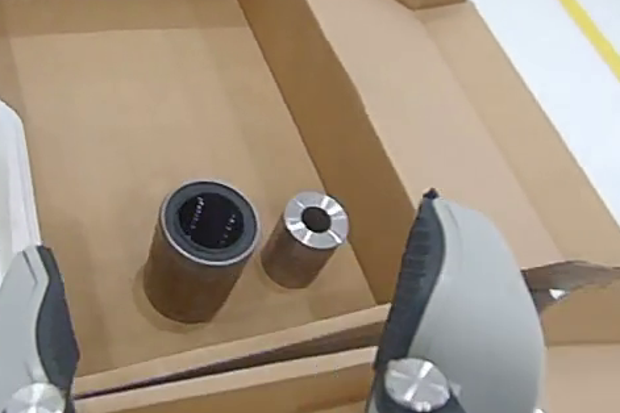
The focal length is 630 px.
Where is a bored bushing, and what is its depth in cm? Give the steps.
Pixel: (207, 226)
Edge pixels: (181, 322), (220, 184)
Size in the image = sqrt((220 - 181)^2 + (322 - 184)^2) = 143 px
True size: about 8.0 cm
Depth = focal length * true size / size in the image = 630 * 8.0 / 143 = 35.2 cm
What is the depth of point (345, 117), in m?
0.404
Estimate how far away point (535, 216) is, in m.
0.496
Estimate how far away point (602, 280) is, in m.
0.334
